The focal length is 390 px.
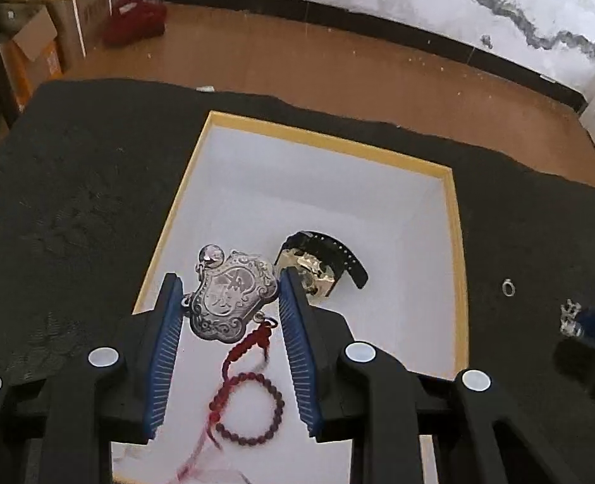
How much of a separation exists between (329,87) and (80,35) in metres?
0.890

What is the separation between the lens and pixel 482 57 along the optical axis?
1530 millimetres

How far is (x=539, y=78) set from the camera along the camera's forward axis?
1.580 meters

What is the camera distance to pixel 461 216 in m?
0.483

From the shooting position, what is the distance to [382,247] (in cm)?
42.5

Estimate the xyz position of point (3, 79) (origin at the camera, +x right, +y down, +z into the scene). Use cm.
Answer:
(-68.9, -37.1, 66.4)

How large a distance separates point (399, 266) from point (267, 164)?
0.597 ft

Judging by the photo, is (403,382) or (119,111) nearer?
(403,382)

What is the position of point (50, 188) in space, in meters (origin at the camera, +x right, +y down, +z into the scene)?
(-0.274, -0.054, 0.369)

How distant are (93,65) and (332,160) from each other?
115.5cm

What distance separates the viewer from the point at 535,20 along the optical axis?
1332 mm

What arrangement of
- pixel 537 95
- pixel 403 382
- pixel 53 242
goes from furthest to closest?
pixel 537 95 > pixel 53 242 > pixel 403 382

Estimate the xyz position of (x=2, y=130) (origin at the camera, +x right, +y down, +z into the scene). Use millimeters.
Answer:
(-865, -310, 871)

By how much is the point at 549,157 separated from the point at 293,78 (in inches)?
45.66

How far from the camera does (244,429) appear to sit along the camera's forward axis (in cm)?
30.6

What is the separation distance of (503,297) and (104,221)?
1.558 ft

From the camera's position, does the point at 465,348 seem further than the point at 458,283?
No

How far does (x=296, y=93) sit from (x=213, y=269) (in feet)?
3.957

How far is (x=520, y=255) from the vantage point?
47.6 cm

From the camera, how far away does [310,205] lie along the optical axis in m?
0.430

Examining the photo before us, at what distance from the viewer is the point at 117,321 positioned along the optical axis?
0.326 meters

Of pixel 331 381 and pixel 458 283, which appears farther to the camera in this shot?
pixel 458 283

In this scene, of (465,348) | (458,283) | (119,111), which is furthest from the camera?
(119,111)
